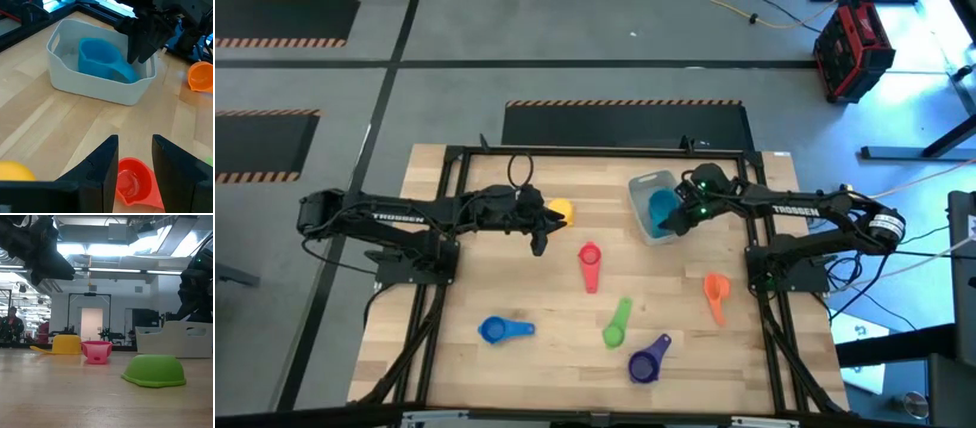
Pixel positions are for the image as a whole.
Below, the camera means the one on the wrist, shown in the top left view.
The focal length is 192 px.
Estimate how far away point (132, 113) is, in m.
0.380
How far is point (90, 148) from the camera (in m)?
0.303
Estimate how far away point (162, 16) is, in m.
0.318
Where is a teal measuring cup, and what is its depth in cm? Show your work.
Position in the image: (99, 56)
Opposite edges: (78, 53), (130, 65)
Size in the image = √((130 − 78)² + (65 − 53)²) = 53 px
Physical size ≈ 10.7 cm
Distance = focal length × physical size / size in the image = 192 × 10.7 / 53 = 38.8 cm
